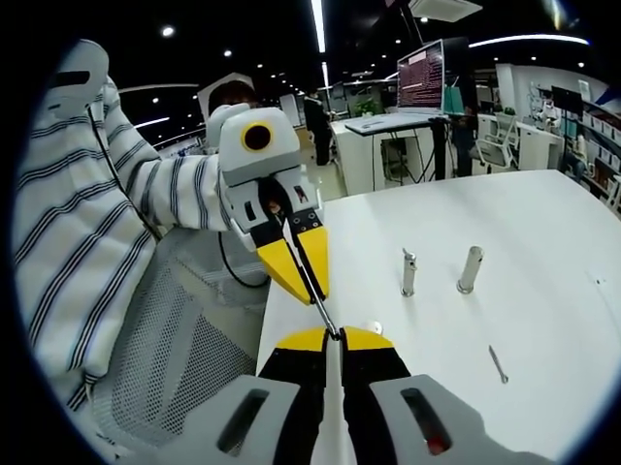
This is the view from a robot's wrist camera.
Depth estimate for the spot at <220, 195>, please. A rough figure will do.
9 in.
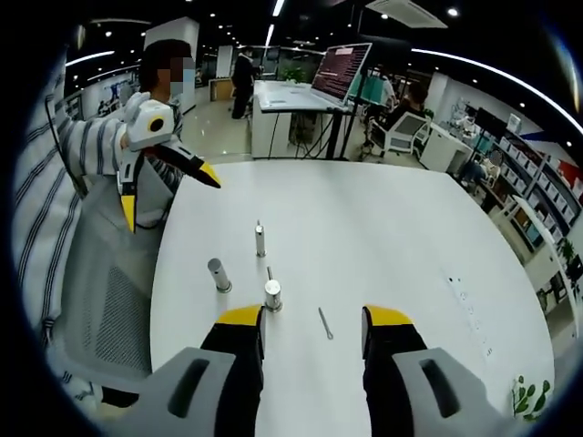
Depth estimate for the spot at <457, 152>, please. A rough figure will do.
97 in.
